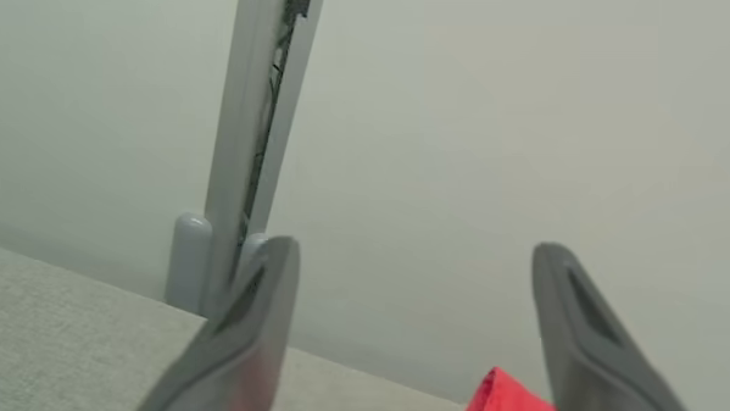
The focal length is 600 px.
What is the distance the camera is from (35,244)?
68.8cm

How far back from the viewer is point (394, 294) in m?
0.637

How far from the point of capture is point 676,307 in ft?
1.861

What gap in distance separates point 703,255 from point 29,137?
671 millimetres

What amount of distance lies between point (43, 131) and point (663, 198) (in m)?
0.602

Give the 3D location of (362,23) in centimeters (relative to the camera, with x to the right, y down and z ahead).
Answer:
(-0.1, -15.4, 51.5)

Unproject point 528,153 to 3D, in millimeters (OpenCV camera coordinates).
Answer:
(148, -48, 532)

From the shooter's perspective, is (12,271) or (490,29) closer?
(12,271)

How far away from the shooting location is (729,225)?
52.0cm

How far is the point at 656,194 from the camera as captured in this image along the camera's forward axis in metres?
0.523

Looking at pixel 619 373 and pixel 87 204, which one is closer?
pixel 619 373

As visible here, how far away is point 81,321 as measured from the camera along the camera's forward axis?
0.320 m

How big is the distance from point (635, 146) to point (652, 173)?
0.031 metres

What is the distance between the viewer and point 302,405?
0.309 meters

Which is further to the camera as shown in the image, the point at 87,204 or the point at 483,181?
the point at 87,204

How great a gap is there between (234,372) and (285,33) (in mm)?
495

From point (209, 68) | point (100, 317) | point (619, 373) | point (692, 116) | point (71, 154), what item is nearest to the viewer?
point (619, 373)

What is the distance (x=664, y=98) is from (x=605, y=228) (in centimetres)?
13.1

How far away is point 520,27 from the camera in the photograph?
487mm

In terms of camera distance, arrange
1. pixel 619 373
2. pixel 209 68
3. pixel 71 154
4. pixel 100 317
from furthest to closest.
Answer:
pixel 71 154
pixel 209 68
pixel 100 317
pixel 619 373

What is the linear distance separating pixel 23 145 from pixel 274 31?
11.70 inches

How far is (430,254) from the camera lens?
0.603m

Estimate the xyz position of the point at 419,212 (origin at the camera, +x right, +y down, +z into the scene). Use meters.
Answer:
(0.054, 0.007, 0.585)
